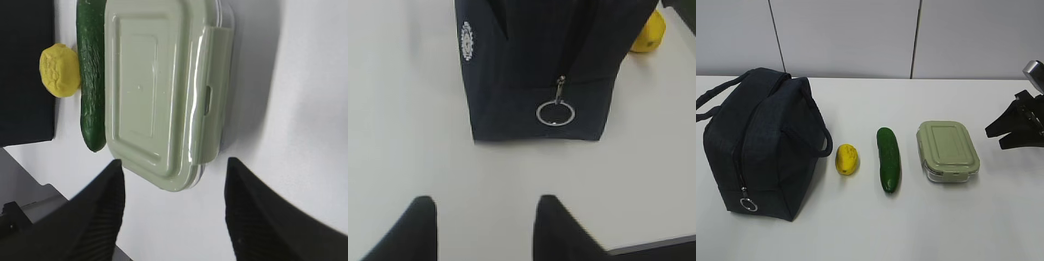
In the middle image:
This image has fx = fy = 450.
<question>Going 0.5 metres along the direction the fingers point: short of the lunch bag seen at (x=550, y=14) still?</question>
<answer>nope</answer>
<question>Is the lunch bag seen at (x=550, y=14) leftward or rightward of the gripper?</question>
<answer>The lunch bag seen at (x=550, y=14)? right.</answer>
